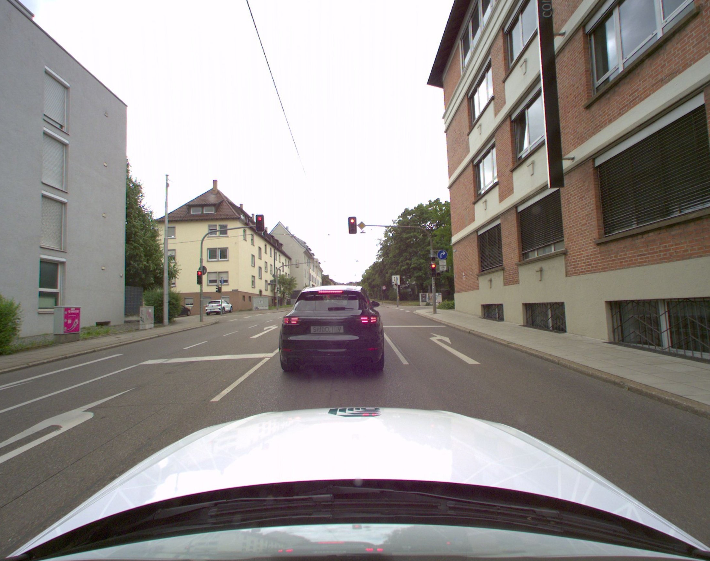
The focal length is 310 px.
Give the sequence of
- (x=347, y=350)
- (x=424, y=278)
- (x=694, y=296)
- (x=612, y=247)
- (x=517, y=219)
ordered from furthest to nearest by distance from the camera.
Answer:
(x=424, y=278)
(x=517, y=219)
(x=612, y=247)
(x=694, y=296)
(x=347, y=350)

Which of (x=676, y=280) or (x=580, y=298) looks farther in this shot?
(x=580, y=298)

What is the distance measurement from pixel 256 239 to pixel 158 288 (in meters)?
24.8

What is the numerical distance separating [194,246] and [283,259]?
989 inches

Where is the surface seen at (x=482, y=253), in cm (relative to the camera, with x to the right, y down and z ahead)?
(643, -132, 1608)

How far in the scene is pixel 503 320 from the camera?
13.4m

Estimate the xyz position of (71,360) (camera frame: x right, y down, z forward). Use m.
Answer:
(-7.99, 2.21, 8.62)

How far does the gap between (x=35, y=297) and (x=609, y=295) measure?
20.0 meters

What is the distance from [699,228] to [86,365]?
13467 millimetres

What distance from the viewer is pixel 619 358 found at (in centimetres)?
624

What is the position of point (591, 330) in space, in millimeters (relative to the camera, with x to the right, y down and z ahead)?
(6383, 1342, 8565)

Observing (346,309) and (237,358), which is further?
(237,358)

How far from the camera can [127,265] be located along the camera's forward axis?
20.4 metres

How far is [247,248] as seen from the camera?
1600 inches

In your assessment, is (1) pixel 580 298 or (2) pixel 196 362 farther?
(1) pixel 580 298

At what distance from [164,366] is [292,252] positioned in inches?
2493

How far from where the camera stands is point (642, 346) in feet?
23.3

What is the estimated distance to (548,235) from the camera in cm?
1062

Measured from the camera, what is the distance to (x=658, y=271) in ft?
22.1

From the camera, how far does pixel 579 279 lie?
9005mm

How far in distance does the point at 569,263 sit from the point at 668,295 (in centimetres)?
302

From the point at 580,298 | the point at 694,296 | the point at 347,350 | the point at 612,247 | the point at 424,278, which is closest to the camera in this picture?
the point at 347,350

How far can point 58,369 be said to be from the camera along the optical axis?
741 centimetres
